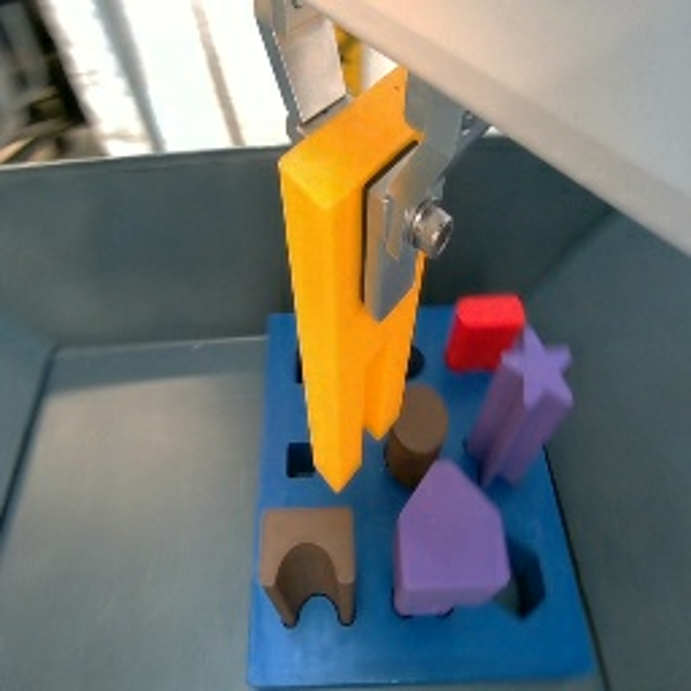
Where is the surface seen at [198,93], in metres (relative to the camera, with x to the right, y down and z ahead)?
(-0.129, -0.175, 0.388)

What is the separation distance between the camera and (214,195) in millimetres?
372

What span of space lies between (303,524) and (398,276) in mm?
122

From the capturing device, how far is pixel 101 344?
1.466 ft

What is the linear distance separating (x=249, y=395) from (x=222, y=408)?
0.091ft

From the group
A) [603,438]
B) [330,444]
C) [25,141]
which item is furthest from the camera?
[25,141]

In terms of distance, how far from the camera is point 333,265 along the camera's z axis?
127 mm

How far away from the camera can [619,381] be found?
0.349m

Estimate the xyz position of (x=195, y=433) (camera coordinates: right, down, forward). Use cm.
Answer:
(-13.7, 6.3, 40.4)

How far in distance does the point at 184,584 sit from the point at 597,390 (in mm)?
372

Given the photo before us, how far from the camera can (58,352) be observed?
447 mm

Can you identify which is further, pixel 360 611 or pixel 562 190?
pixel 562 190

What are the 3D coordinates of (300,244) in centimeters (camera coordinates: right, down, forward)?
(-1.1, -2.3, 12.9)

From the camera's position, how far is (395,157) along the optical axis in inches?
4.59

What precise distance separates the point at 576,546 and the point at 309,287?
322 millimetres

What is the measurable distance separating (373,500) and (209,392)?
0.632 ft

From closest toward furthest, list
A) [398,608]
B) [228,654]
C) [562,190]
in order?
1. [398,608]
2. [228,654]
3. [562,190]

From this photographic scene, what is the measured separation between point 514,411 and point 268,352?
212 millimetres

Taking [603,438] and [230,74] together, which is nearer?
[603,438]

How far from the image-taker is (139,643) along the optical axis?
0.329 m

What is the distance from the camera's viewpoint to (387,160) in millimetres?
116

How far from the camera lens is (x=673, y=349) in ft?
1.063

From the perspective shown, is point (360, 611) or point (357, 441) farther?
point (360, 611)
